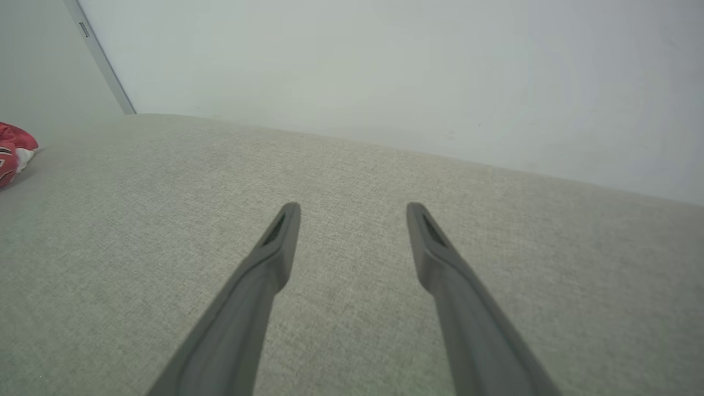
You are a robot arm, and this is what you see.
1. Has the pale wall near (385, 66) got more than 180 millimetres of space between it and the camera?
Yes.
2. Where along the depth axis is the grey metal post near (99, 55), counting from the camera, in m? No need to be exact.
Around 0.76 metres.
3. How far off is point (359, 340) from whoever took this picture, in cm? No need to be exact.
Around 13 centimetres.
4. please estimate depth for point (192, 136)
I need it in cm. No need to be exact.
Around 36 centimetres.
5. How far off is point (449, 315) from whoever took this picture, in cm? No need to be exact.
Around 7 centimetres.
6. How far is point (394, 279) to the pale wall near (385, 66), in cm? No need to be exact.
Around 38 centimetres.
